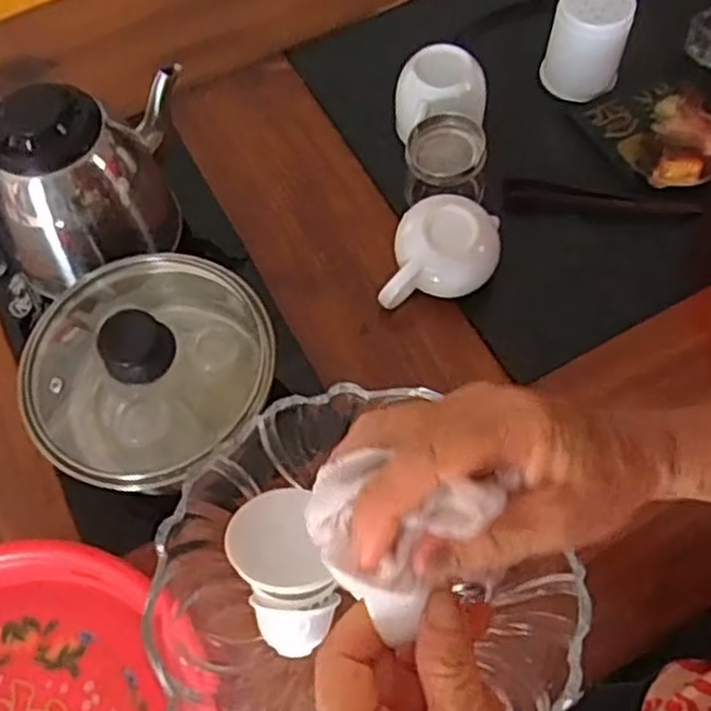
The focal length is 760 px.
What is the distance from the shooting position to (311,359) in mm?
587

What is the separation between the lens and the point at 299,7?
741 millimetres

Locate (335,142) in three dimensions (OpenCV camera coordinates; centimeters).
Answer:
(-1.7, -18.4, 65.7)

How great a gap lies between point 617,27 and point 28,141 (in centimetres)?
46.1

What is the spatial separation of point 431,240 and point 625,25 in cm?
26.0

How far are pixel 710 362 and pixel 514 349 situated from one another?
14.4 centimetres

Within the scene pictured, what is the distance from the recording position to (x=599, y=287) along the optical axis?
59.3 cm

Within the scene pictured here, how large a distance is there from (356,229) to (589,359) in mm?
209

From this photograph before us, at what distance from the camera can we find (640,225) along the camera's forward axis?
2.026 feet

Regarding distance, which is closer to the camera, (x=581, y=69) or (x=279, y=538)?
(x=279, y=538)

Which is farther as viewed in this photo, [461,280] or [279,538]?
[461,280]

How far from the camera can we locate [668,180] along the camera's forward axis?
623 millimetres

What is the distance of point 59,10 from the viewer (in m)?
0.75

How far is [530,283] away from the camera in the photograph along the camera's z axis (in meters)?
0.59

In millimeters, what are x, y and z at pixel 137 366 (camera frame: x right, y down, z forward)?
(-132, 7, 461)

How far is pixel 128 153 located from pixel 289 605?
1.106 ft

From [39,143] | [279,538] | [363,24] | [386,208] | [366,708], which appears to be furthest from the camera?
[363,24]

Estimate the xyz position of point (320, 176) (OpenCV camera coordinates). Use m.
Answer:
(-0.030, -0.151, 0.640)

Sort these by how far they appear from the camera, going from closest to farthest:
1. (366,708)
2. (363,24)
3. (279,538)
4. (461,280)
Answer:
(366,708)
(279,538)
(461,280)
(363,24)

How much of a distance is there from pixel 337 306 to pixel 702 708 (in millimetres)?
357

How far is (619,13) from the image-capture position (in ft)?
2.04

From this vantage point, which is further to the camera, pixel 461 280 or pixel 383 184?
pixel 383 184

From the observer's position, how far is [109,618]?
503 mm
